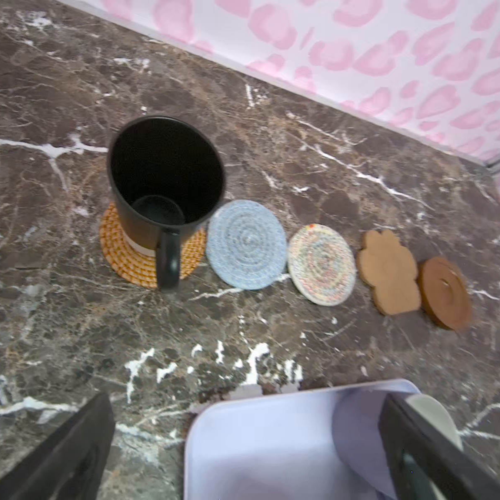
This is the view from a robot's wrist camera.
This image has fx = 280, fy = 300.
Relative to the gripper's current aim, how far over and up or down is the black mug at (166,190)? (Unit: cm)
7.4 cm to the left / 1.1 cm up.
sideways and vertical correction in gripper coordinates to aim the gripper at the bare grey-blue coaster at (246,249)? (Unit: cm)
0.7 cm to the right / 6.1 cm down.
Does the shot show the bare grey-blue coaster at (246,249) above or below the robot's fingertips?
Above.
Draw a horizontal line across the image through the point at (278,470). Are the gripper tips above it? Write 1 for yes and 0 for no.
1.
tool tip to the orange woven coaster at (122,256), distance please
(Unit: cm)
22.4 cm.
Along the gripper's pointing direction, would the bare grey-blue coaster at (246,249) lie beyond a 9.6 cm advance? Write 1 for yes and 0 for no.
1
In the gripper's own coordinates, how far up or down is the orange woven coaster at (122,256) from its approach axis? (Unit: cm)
4.2 cm down.
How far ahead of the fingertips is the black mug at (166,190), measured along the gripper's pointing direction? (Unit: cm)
21.5 cm.
